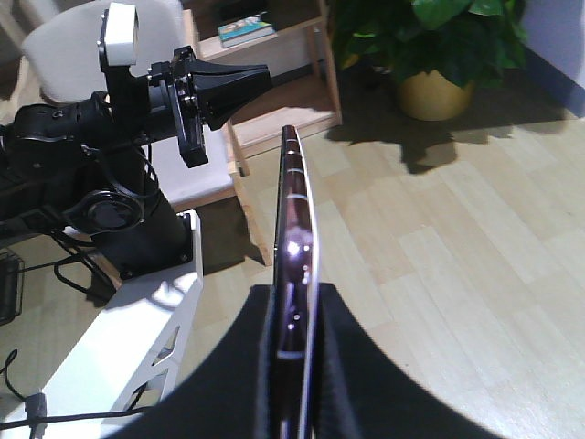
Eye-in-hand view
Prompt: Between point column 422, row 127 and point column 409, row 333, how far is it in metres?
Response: 0.85 m

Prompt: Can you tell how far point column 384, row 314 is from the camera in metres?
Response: 1.30 m

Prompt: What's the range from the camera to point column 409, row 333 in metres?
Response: 1.26 m

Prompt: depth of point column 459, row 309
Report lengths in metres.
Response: 1.27 m

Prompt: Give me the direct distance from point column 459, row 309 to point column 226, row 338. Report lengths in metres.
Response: 1.30 m

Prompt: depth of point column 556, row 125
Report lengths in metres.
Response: 1.63 m

